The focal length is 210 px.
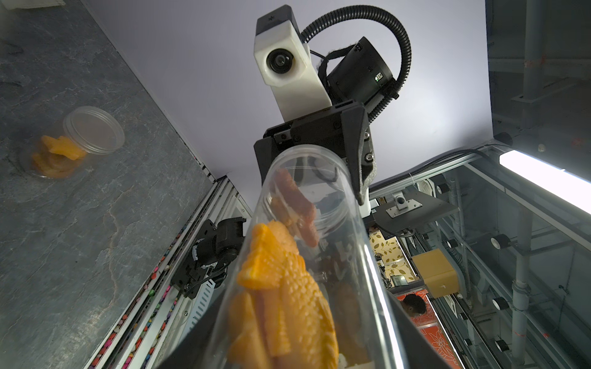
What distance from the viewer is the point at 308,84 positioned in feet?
0.520

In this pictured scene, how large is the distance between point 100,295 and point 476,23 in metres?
1.000

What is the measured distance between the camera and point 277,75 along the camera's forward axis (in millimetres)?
146

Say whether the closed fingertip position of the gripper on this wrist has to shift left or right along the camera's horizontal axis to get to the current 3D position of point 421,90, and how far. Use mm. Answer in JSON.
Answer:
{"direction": "right", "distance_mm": 377}

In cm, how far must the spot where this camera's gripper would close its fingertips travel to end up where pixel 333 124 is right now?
12.3

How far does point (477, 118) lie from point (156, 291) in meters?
0.982

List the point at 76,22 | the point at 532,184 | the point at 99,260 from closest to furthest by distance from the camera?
the point at 99,260
the point at 76,22
the point at 532,184

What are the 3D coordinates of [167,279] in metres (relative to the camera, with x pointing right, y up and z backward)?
(-0.274, -0.193, -0.437)

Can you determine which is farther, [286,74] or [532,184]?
[532,184]

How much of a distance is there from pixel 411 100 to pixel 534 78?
179.3cm

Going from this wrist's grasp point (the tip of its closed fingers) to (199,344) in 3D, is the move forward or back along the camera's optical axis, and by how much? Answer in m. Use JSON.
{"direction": "back", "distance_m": 0.027}

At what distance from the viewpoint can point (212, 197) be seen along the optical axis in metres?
0.677

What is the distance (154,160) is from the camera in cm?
51.1

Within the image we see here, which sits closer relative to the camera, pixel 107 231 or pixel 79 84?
pixel 107 231

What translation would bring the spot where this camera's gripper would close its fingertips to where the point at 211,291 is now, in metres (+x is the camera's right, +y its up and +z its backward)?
(-0.224, -0.216, -0.441)

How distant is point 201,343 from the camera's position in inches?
2.68

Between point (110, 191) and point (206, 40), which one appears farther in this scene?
point (206, 40)

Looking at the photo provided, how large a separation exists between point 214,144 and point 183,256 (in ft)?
1.189

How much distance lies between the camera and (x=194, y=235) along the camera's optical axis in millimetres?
540

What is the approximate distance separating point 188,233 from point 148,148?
218mm

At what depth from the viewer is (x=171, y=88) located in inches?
24.29

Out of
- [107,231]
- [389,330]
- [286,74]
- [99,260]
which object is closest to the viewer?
[389,330]

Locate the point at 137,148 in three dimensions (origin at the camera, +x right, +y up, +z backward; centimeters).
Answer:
(-36.9, 7.1, -47.6)

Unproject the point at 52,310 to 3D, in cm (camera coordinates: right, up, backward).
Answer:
(-32.6, -16.0, -27.5)

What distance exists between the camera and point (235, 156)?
738 millimetres

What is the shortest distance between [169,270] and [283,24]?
0.510 meters

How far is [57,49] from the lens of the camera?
0.392 meters
